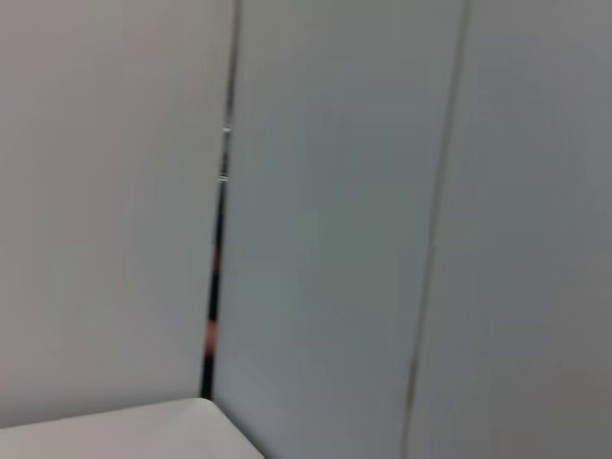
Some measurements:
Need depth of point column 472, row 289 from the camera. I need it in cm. 42.3
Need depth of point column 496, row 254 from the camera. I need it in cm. 40.5
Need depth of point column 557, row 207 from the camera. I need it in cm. 36.9
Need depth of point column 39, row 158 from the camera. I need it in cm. 67.5
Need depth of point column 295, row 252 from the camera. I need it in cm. 63.3
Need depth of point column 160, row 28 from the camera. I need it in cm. 70.6
